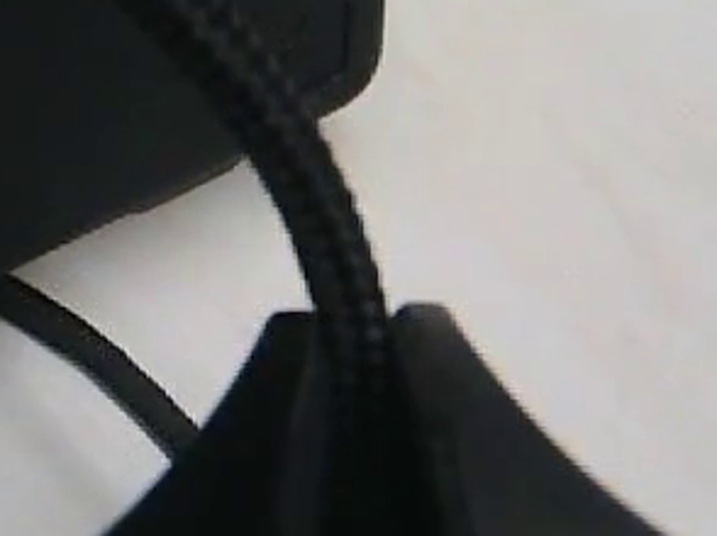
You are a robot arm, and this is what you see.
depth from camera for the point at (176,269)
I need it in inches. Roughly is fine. The camera is 10 inches from the point at (176,269).
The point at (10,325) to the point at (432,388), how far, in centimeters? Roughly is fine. My estimate is 16 centimeters.
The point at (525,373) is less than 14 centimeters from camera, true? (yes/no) no
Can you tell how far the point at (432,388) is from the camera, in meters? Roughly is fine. I'd estimate 0.10 meters.
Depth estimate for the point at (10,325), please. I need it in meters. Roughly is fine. 0.23 meters from the camera.
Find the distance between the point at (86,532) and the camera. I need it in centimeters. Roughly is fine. I'd say 23 centimeters.
